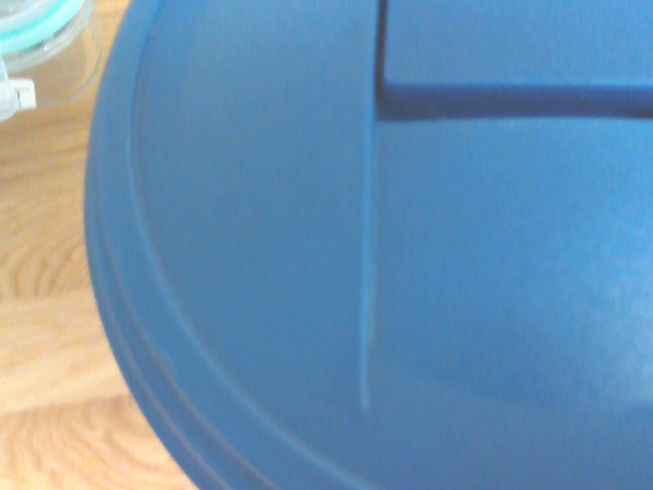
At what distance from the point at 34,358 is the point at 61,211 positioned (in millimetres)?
68

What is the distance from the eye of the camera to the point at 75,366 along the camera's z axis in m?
0.316

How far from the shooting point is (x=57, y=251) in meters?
0.338

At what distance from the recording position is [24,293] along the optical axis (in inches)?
13.01

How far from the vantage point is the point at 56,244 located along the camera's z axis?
33.9 centimetres

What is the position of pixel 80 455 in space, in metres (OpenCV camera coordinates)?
(-0.097, 0.083, 0.301)

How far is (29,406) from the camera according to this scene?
1.017 feet

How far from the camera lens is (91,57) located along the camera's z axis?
355mm

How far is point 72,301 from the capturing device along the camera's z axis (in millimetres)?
328

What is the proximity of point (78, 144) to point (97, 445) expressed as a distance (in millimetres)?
141

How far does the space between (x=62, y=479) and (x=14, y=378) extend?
48 millimetres

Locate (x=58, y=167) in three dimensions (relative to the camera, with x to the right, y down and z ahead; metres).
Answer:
(-0.124, -0.036, 0.356)

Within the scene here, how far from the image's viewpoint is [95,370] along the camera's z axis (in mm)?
314

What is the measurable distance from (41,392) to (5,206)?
0.298ft

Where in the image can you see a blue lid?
(479, 279)
